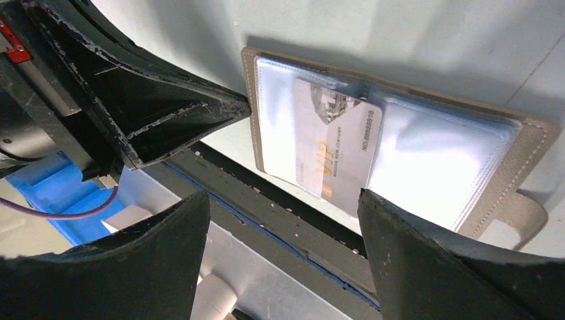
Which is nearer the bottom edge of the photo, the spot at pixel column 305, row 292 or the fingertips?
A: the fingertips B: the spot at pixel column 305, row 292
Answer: B: the spot at pixel column 305, row 292
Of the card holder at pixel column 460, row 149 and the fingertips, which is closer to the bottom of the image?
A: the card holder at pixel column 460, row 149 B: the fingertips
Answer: B: the fingertips
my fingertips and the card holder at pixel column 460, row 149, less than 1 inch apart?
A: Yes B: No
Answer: B: No
